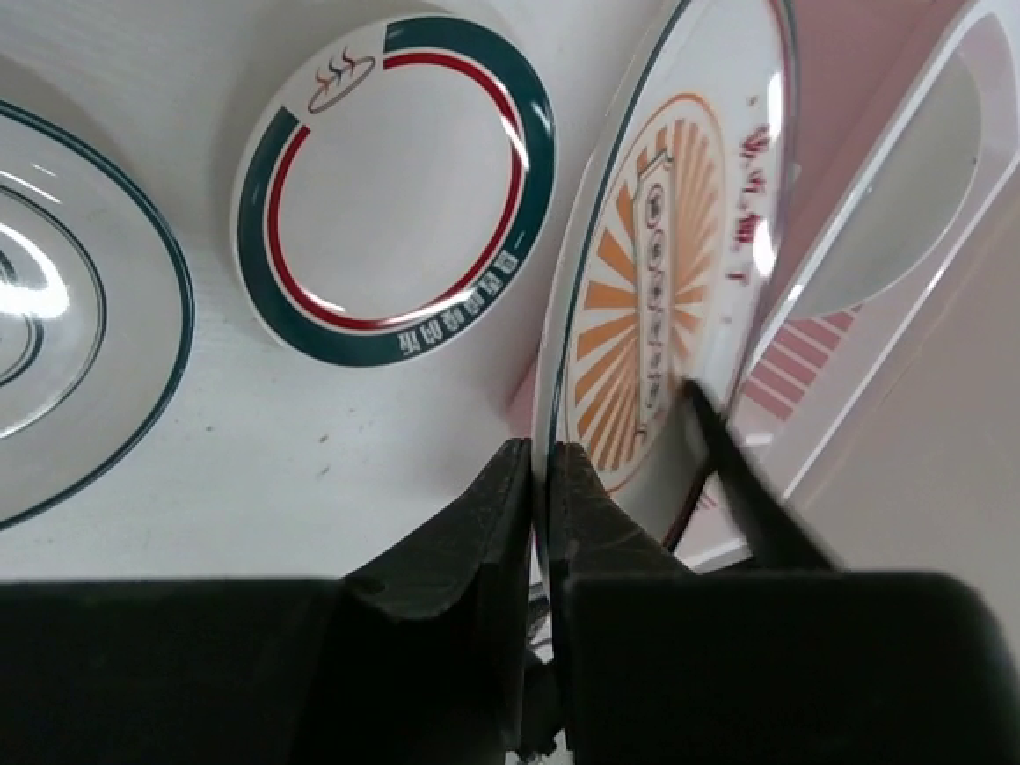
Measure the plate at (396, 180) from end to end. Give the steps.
Real size ≈ 17.1 cm
Opposite edges: (310, 355), (475, 24)
Size in pixels = √((475 − 310)² + (355 − 24)²) = 370 px
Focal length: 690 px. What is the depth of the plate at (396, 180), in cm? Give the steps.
Depth = focal length × real size / size in pixels = 690 × 17.1 / 370 = 31.9 cm
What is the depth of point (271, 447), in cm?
37.2
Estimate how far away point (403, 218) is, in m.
0.34
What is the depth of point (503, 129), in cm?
35.2
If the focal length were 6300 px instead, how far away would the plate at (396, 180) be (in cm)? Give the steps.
Depth = focal length × real size / size in pixels = 6300 × 17.1 / 370 = 291.2 cm
